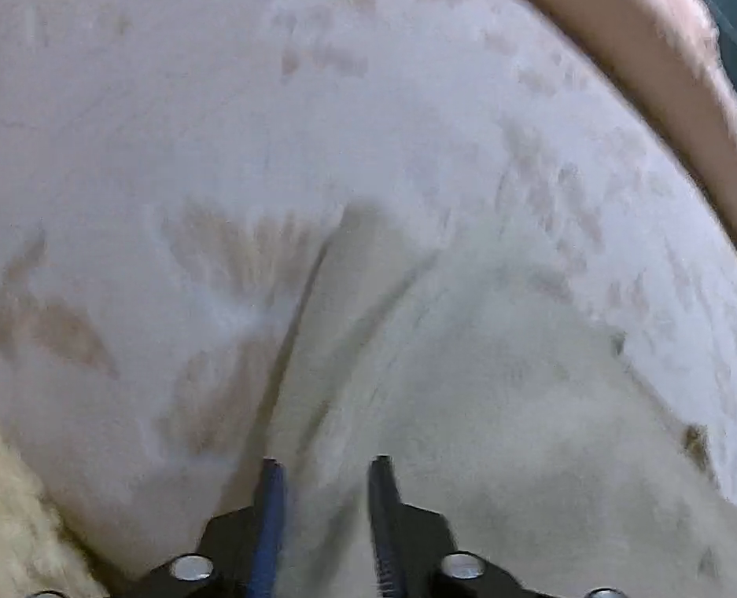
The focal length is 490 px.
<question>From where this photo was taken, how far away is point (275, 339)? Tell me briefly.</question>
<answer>The distance from the camera to point (275, 339) is 206 mm.</answer>
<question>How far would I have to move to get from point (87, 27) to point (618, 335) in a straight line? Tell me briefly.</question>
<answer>The distance separating point (87, 27) and point (618, 335) is roughly 436 mm.</answer>
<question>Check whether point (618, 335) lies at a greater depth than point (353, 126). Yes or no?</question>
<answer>yes</answer>
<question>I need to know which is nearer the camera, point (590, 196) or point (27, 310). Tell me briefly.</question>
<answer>Measured from the camera, the closer of point (590, 196) and point (27, 310) is point (27, 310).</answer>
